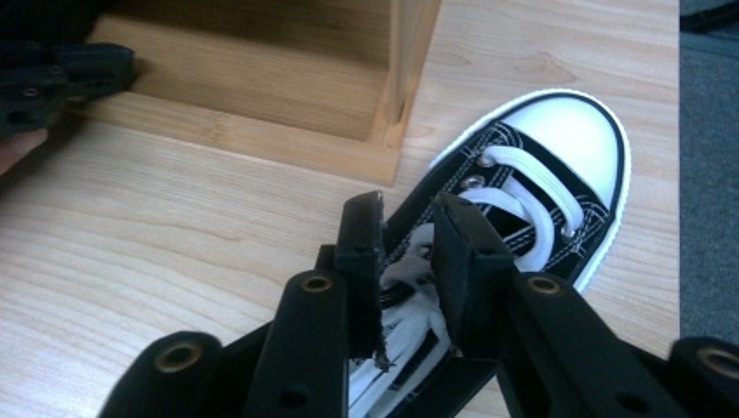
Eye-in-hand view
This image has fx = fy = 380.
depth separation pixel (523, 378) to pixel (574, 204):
8.7 cm
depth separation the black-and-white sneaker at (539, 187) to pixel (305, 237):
5.5 cm
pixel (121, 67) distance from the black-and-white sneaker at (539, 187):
24.2 cm
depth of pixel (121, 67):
22.5 cm
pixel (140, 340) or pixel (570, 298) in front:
pixel (570, 298)
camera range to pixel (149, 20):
26.8 cm
